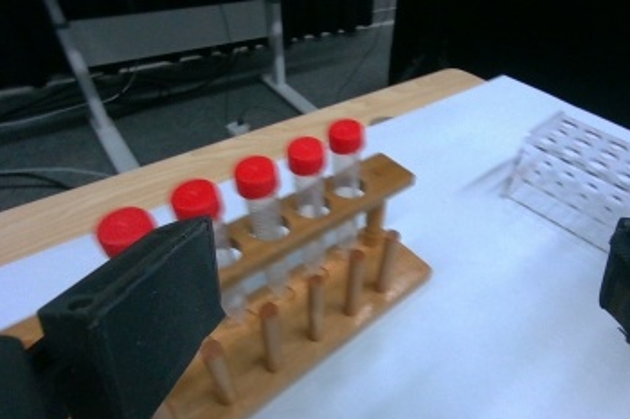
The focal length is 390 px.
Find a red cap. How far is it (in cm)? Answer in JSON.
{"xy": [126, 222], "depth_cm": 15.3}
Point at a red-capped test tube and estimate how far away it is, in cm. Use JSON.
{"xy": [305, 148], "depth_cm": 20.1}
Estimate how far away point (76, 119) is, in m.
1.540
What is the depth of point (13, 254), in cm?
31.9
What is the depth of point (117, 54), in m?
1.395
